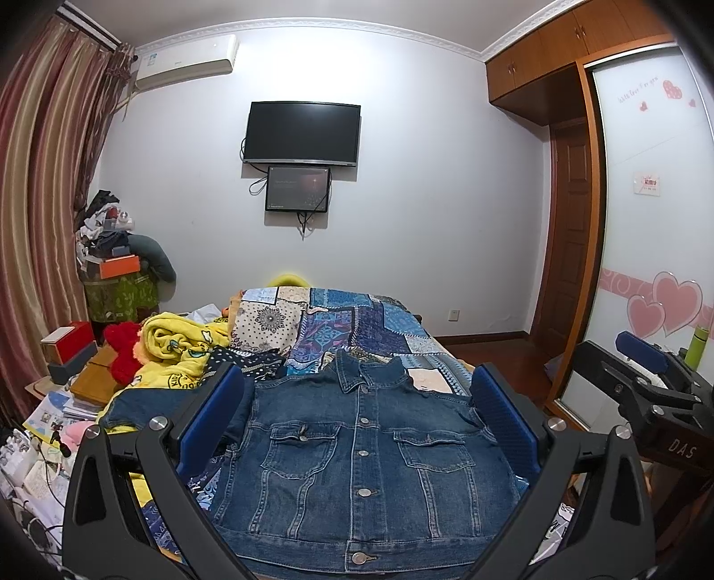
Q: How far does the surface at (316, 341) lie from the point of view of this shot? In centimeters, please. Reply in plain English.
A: I'd say 86.6 cm.
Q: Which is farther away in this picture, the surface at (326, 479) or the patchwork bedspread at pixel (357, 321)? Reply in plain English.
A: That would be the patchwork bedspread at pixel (357, 321).
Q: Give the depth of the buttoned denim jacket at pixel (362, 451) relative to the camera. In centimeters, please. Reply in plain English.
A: It's about 38.8 cm away.
